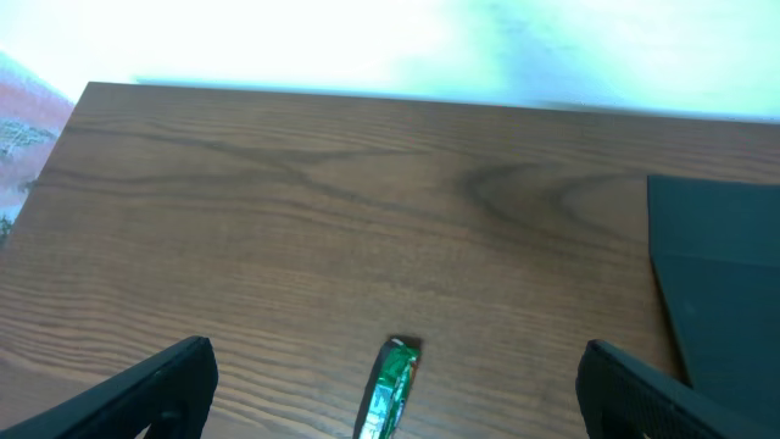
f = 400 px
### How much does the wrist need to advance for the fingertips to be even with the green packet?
Around 16.1 cm.

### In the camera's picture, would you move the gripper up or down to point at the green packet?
Down.

